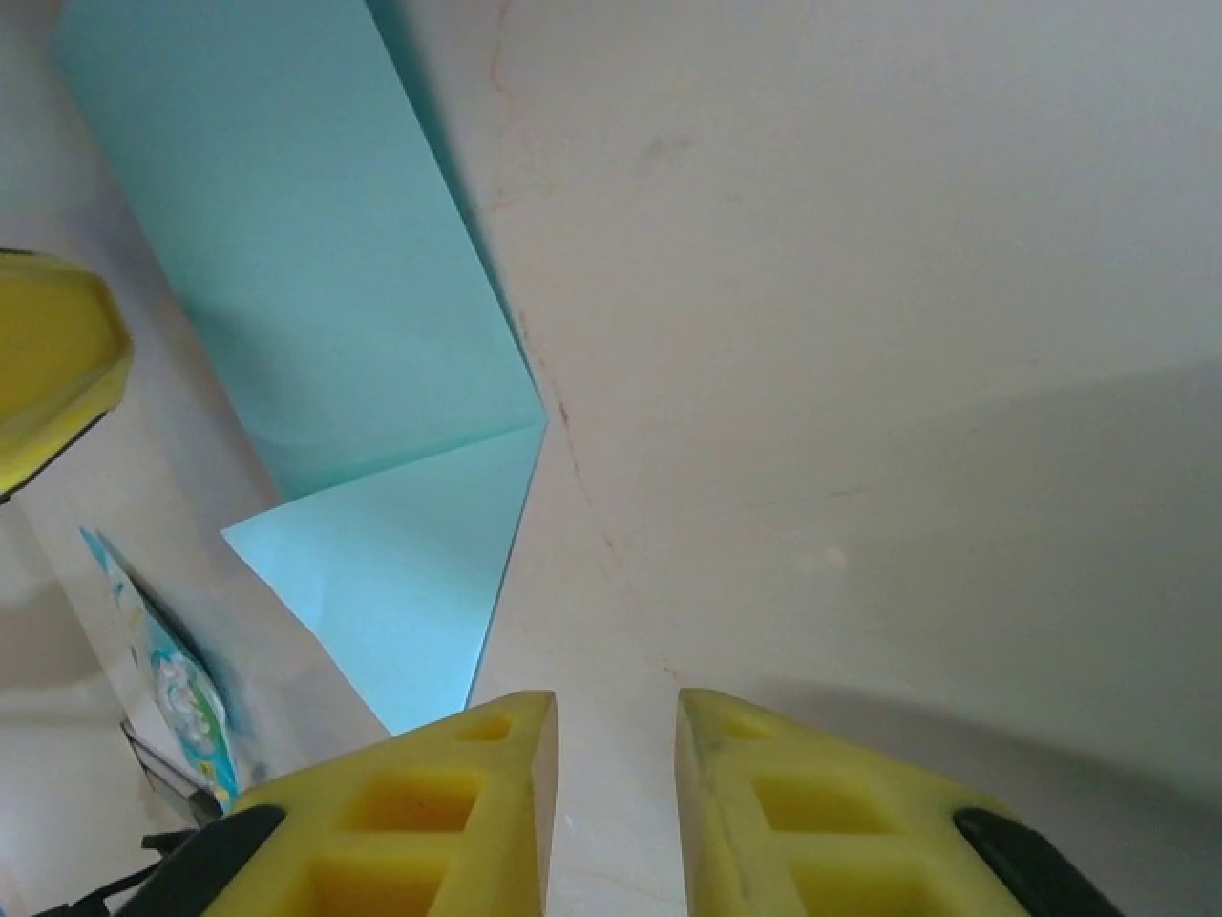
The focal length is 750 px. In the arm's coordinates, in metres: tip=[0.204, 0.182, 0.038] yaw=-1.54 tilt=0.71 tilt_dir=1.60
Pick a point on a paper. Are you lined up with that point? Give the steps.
Paper: pixel (256, 128)
Going straight down, the gripper lands at: (740, 618)
Offset right in the picture ~ -0.117 m
Offset up in the picture ~ 0.064 m
Picture right, in the arm's axes = (cos(yaw), sin(yaw)) = (cos(-1.54), sin(-1.54)) = (0.031, -1.000)
Picture up, in the arm's axes = (-sin(yaw), cos(yaw)) = (1.000, 0.031)
Move = offset right * picture right + offset up * picture up = -0.117 * (0.031, -1.000) + 0.064 * (1.000, 0.031) = (0.060, 0.119) m
Goal = tip + move = (0.204, 0.182) + (0.060, 0.119) = (0.264, 0.301) m
Distance to move = sqrt(0.060**2 + 0.119**2) = 0.133 m
Lined up (within 0.02 m)? 0.133 >= 0.02, so no
